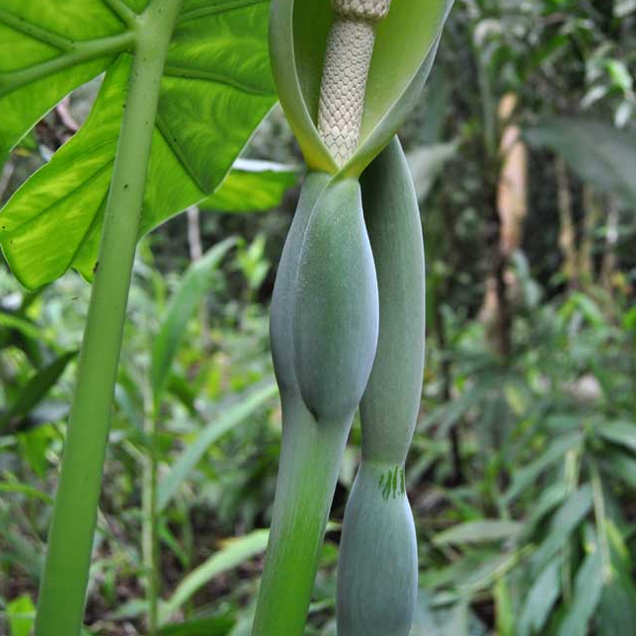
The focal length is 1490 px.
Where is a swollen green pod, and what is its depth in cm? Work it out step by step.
Location: (336, 305)
Edge pixels: (331, 419), (339, 180)
Apparent size = √((339 − 331)² + (419 − 180)²) = 239 px
Actual size ≈ 7.0 cm
Depth = focal length × actual size / apparent size = 1490 × 7.0 / 239 = 43.6 cm
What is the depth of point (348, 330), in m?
0.434
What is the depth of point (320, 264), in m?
0.435
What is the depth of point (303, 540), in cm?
43.6
